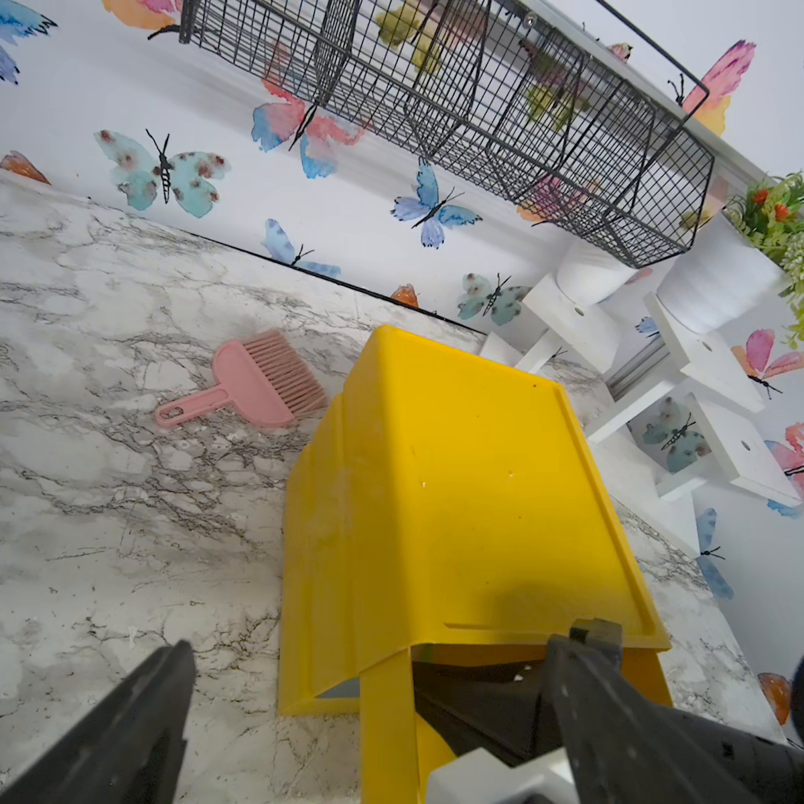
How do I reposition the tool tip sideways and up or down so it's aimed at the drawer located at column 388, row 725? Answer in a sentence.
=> To point right at the drawer, I need to shift 0.3 inches to the right and 4.9 inches down.
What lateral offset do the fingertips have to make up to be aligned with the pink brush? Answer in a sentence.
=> Lining my fingers up with the pink brush takes a sideways move of 5.4 inches to the left.
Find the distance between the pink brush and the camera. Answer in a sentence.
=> The pink brush is at a depth of 20.1 inches.
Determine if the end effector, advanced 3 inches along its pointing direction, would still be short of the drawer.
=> Nope.
